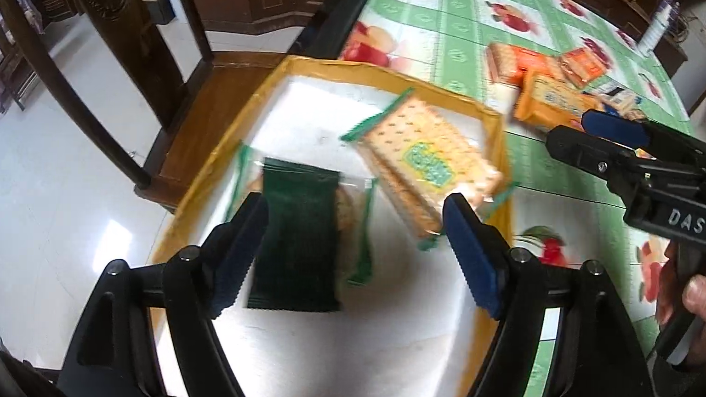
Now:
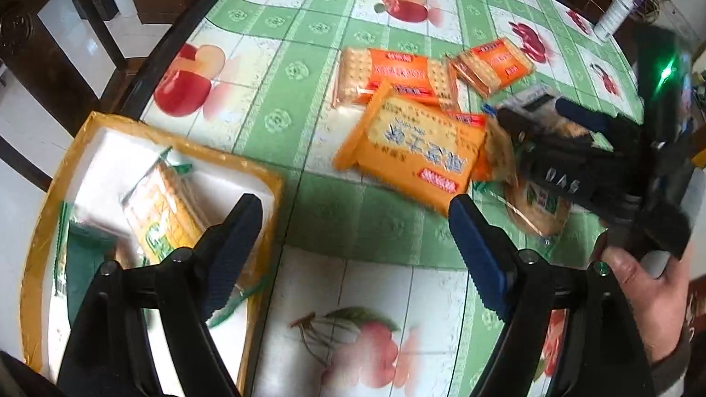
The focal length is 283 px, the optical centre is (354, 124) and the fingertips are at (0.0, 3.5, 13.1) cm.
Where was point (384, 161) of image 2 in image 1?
[549, 112]
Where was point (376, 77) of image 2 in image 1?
[520, 63]
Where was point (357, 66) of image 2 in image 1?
[506, 56]
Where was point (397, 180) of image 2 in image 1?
[558, 125]
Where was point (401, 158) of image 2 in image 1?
[558, 111]
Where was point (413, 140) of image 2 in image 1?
[561, 102]
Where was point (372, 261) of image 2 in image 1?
[542, 191]
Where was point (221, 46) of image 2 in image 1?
[387, 29]
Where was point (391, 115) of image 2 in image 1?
[543, 85]
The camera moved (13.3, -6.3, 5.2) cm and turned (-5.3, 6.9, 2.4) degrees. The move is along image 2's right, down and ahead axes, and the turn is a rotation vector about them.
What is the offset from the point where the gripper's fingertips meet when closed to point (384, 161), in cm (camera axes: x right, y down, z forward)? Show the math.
Same point in image 1: (549, 112)
Lens distortion: too large to triangulate
Depth by eye ≈ 18.4 cm
Right of the camera = (x - centre x) × depth / focal length = (384 - 354) × 18.4 / 283 = 2.0 cm
Down from the camera = (y - centre y) × depth / focal length = (161 - 124) × 18.4 / 283 = 2.4 cm
Offset = (right, down, depth) - fingertips = (2.0, 2.4, 18.4) - (0.0, 3.5, 13.1) = (2.0, -1.1, 5.3) cm
Is that point where the fingertips would close? no
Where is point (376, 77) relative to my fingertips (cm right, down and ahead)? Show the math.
Same point in image 1: (520, 63)
Lens distortion: too large to triangulate
Depth by eye ≈ 24.1 cm
Right of the camera = (x - centre x) × depth / focal length = (376 - 354) × 24.1 / 283 = 1.9 cm
Down from the camera = (y - centre y) × depth / focal length = (77 - 124) × 24.1 / 283 = -4.0 cm
Offset = (right, down, depth) - fingertips = (1.9, -4.0, 24.1) - (0.0, 3.5, 13.1) = (1.9, -7.5, 11.0) cm
Is that point where the fingertips would close? no
